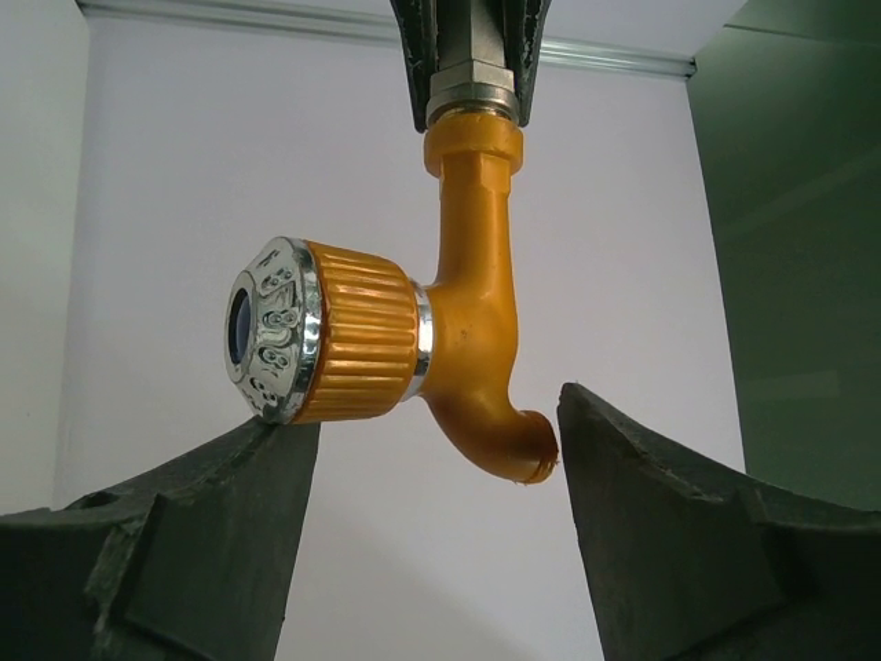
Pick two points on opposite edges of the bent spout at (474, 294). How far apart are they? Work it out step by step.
Physical size ≈ 9.4 cm
Edges: (454, 114), (494, 474)
Size in the image = √((494 − 454)² + (474 − 114)²) = 362 px
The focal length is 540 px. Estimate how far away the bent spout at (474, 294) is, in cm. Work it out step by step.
Distance from the camera = focal length × physical size ÷ size in the image = 540 × 9.4 ÷ 362 = 14.0 cm
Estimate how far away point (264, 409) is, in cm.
10.9
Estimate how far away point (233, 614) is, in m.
0.087
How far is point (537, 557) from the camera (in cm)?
73.2
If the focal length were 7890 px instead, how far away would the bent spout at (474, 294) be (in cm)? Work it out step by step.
Distance from the camera = focal length × physical size ÷ size in the image = 7890 × 9.4 ÷ 362 = 204.9 cm
